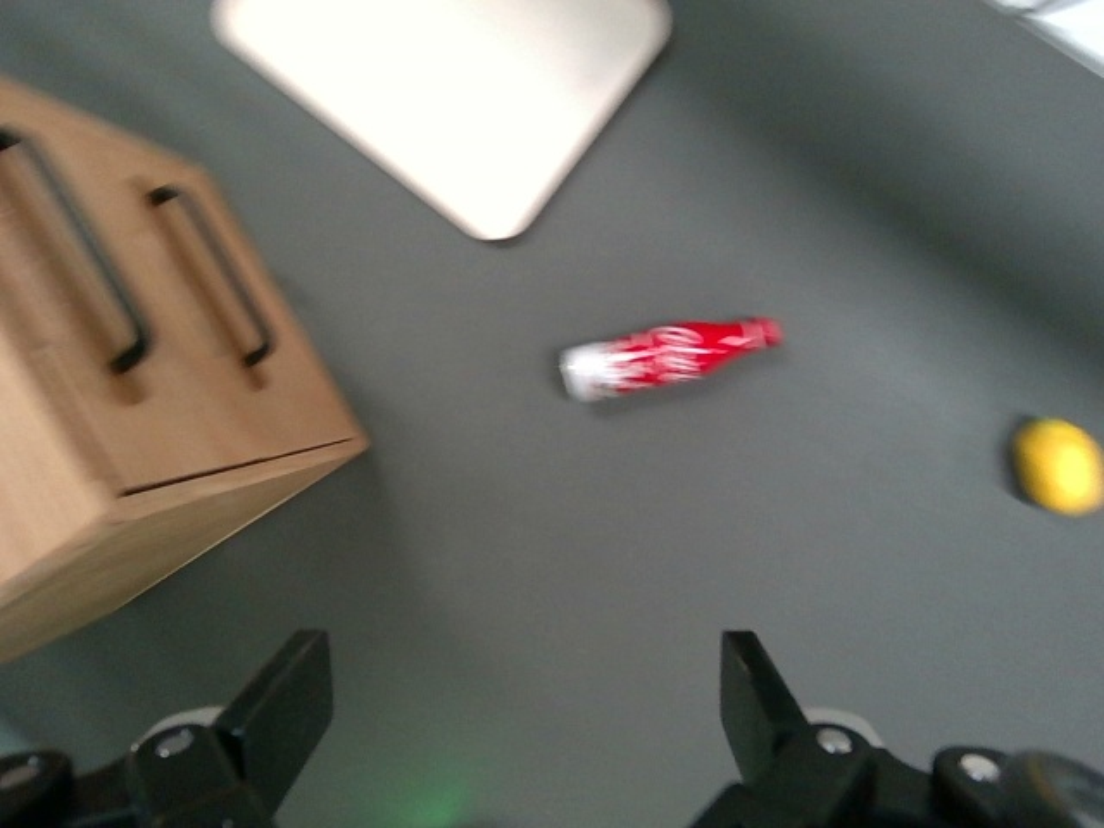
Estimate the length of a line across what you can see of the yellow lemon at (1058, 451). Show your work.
Real span ≈ 8.2 cm
Edges: (1058, 420), (1058, 511)
Span in pixels = 511 − 420 = 91 px
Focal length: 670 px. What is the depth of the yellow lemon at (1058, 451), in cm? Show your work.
Distance from the camera = focal length × real span / span in pixels = 670 × 8.2 / 91 = 60.4 cm
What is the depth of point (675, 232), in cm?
63.3
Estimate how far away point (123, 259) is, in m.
0.482
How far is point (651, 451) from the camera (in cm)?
65.7
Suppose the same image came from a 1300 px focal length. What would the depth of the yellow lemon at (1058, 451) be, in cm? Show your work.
Distance from the camera = focal length × real span / span in pixels = 1300 × 8.2 / 91 = 117.1 cm
